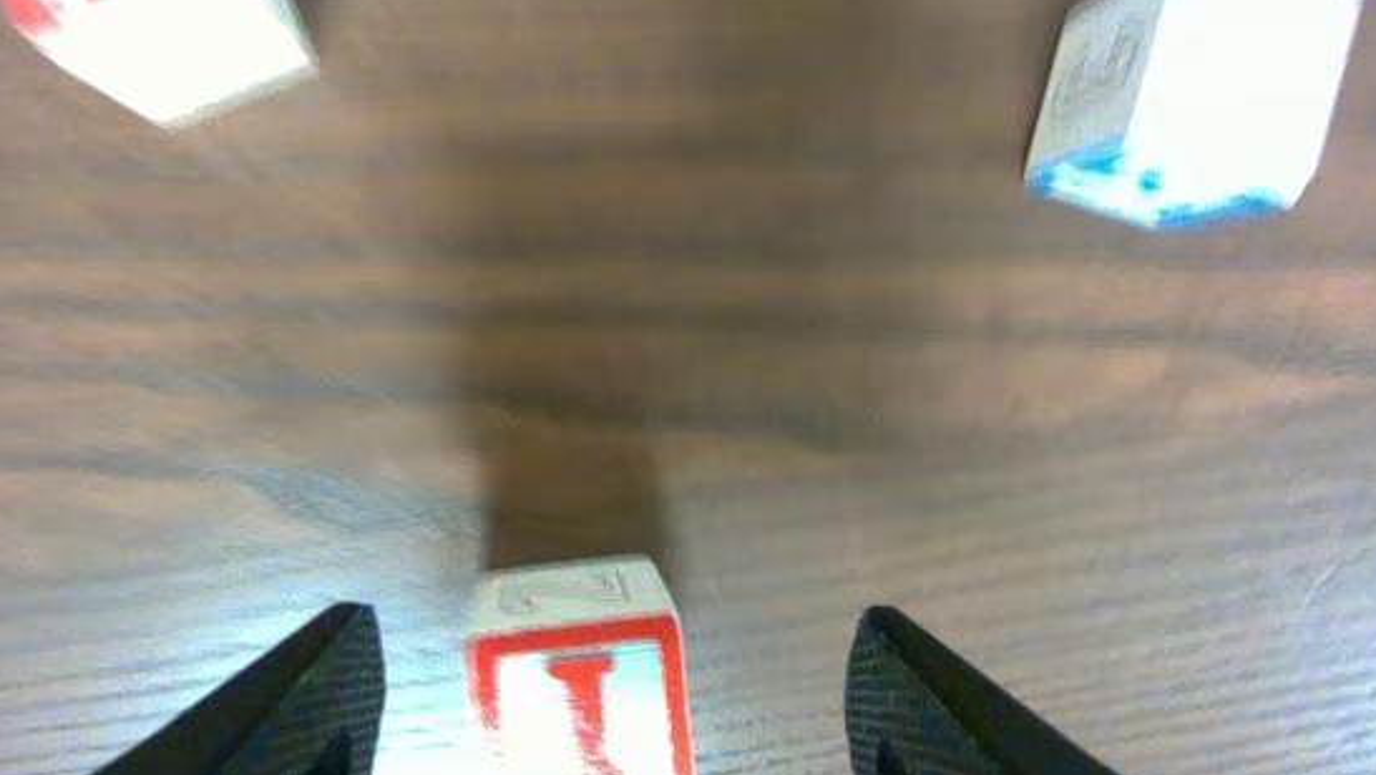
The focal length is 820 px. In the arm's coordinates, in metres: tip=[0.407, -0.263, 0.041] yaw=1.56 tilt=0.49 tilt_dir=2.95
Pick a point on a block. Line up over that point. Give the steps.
Block: pixel (1201, 56)
Spot straight below the gripper: (586, 599)
Gap right in the image ≈ 0.089 m
Gap up in the image ≈ 0.080 m
Image right, in the arm's axes = (cos(yaw), sin(yaw)) = (cos(1.56), sin(1.56)) = (0.011, 1.000)
Image up, in the arm's axes = (-sin(yaw), cos(yaw)) = (-1.000, 0.011)
Move = gap right · image right + gap up · image up = 0.089 · (0.011, 1.000) + 0.080 · (-1.000, 0.011) = (-0.079, 0.090) m
Goal = tip + move = (0.407, -0.263) + (-0.079, 0.090) = (0.328, -0.173) m
Length of the move = √((-0.079)² + 0.090²) = 0.120 m
Already lined up (within 0.02 m)? 0.120 ≥ 0.02, so no
